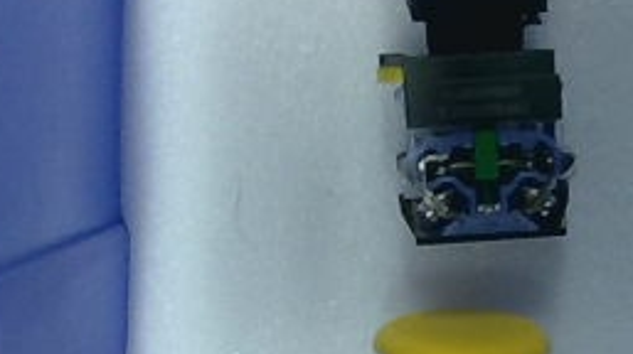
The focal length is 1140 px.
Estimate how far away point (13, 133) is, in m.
0.203
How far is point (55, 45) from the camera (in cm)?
22.2
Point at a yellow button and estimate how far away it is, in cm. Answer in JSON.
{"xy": [449, 350], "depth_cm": 24.2}
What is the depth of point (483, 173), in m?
0.238
